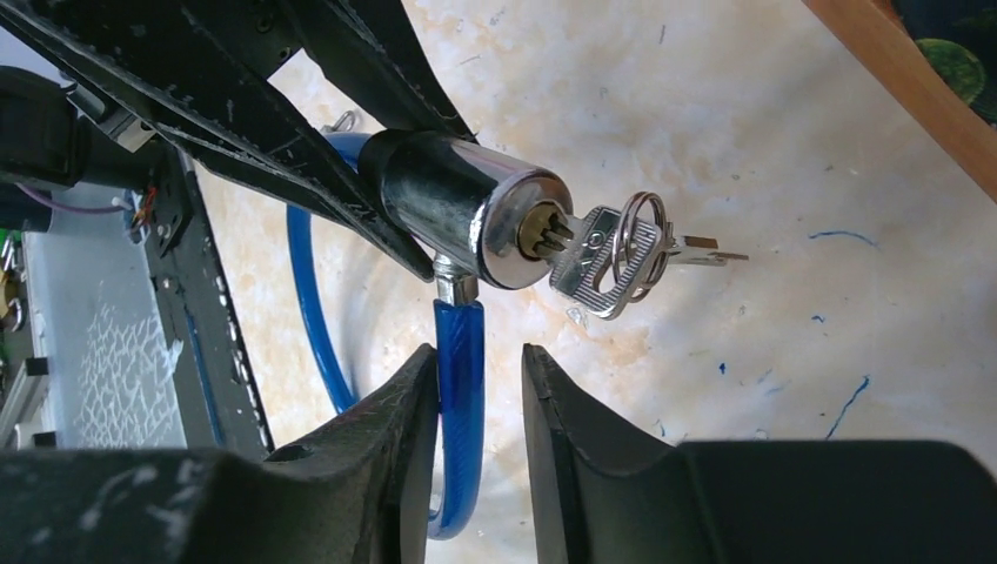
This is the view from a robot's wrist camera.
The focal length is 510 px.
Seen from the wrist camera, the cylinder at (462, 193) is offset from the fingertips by 0.1 inches to the left.
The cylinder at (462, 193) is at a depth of 3.7 inches.
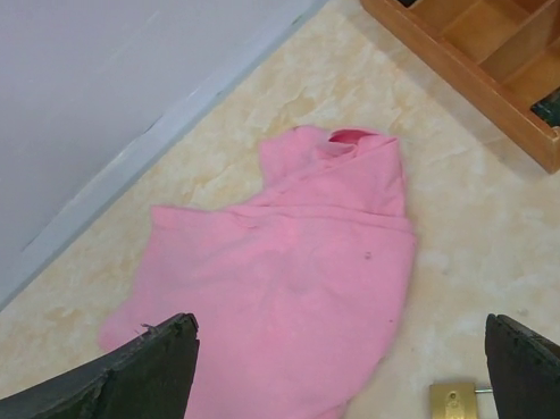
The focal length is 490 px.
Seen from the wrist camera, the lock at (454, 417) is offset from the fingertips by 3.0 inches to the right.
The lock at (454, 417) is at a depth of 13.0 inches.
